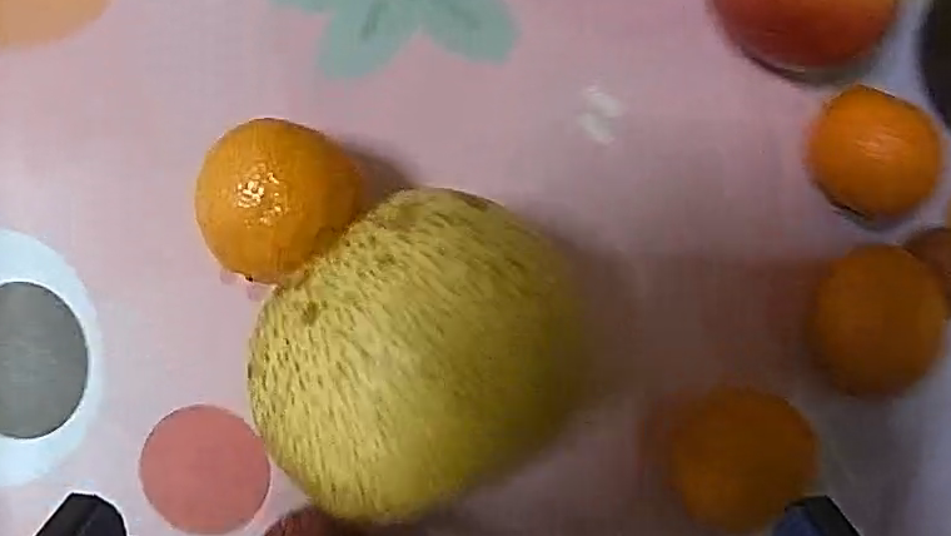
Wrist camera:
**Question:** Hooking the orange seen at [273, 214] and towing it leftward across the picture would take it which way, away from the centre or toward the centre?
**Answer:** away from the centre

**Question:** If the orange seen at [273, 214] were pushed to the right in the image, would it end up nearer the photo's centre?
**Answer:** yes

